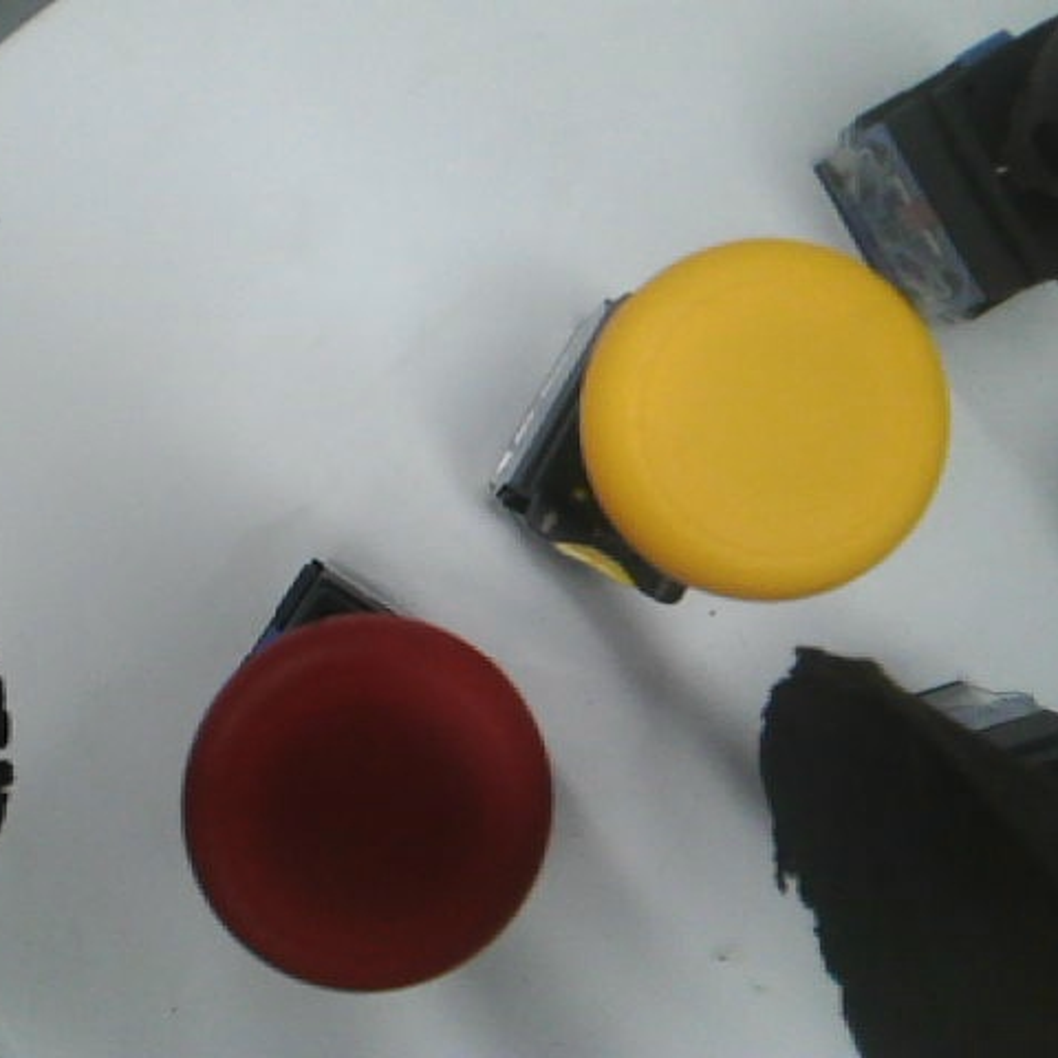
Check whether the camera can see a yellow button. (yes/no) Yes
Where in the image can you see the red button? (364, 801)
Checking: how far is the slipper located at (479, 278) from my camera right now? This image doesn't seem to have a slipper in it.
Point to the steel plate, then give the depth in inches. I can't see the steel plate here.
